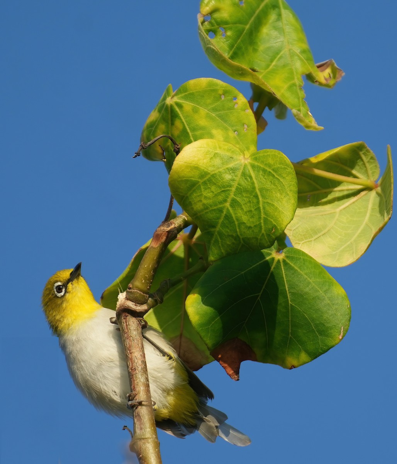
> i wonder if the bird at pixel <110, 362> is wider than 20 millimetres
(yes/no)
Yes
> How wide is the yellow-green leaf at pixel <341, 204> where the fingers would close on it? (in mm)
roughly 44 millimetres
> Give me the longest visible dimension of the green leaf at pixel <271, 306>. (in mm)
About 52 millimetres.
